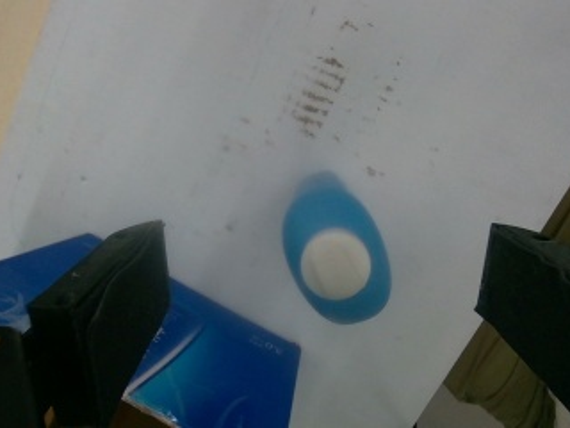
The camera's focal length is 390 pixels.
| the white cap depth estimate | 17.6 cm. |
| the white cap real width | 3.2 cm. |
